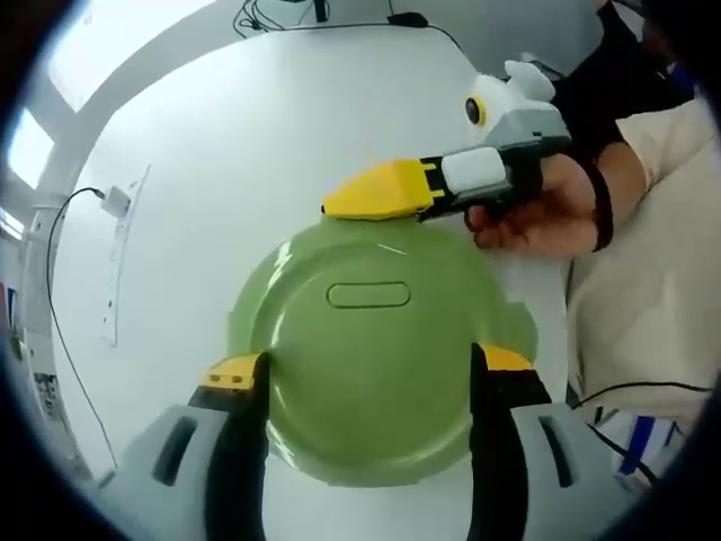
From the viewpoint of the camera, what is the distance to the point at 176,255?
0.21 metres

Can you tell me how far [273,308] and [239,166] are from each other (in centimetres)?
20.5

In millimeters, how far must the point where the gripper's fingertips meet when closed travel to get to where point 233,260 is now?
157

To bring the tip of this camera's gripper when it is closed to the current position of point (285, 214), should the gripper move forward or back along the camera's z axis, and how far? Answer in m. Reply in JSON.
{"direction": "forward", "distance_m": 0.092}

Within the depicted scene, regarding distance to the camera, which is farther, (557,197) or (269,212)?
(269,212)

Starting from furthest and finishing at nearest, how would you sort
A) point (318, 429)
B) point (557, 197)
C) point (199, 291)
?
point (199, 291) → point (557, 197) → point (318, 429)

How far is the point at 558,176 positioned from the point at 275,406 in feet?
0.72

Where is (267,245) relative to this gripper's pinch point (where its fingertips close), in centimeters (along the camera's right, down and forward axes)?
(-9.1, -6.2, 8.4)

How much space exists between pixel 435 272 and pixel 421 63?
37.8 cm

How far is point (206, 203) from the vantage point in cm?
22.2

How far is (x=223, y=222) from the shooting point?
215mm

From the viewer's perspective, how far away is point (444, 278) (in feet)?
0.38

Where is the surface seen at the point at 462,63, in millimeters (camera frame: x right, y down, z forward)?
(171, -352, 300)

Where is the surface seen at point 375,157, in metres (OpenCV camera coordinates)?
(0.008, -0.104, 0.233)

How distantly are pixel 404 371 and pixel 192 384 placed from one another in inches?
8.75

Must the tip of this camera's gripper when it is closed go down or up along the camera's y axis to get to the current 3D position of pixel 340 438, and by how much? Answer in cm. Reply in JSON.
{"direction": "down", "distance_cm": 4.4}

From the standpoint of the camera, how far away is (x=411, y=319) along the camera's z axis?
0.370 feet

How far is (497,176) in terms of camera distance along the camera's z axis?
0.10 meters

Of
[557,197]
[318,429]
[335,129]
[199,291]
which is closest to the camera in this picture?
[318,429]

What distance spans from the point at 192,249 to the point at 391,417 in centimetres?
24.7

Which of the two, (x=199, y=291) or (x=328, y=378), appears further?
(x=199, y=291)

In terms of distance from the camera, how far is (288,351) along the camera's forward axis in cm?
11.2

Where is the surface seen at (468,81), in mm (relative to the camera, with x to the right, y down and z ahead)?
(160, -282, 280)

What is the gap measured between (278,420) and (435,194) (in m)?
0.14

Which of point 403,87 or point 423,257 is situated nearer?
point 423,257

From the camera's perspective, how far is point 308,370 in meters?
0.11

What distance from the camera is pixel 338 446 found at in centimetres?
9.5
